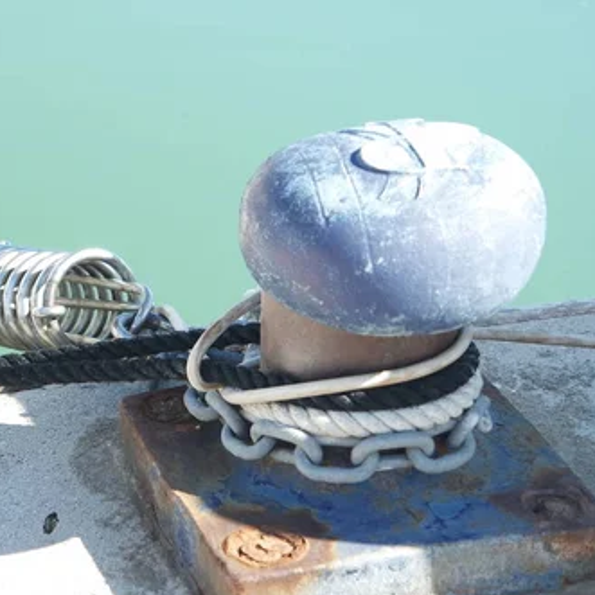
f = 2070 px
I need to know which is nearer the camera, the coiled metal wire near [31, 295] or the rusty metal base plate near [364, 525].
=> The rusty metal base plate
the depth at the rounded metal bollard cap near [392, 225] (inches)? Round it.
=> About 73 inches
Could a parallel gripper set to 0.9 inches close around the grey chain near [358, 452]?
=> Nope
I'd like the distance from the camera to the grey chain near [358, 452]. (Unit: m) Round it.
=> About 2.00 metres
